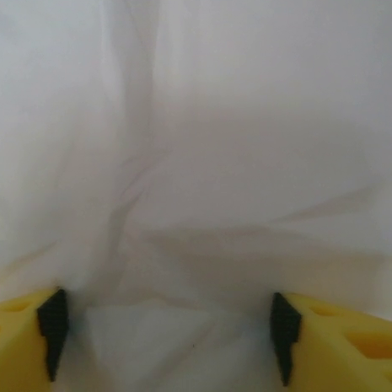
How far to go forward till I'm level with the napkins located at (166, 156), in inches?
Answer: 0.5 in.
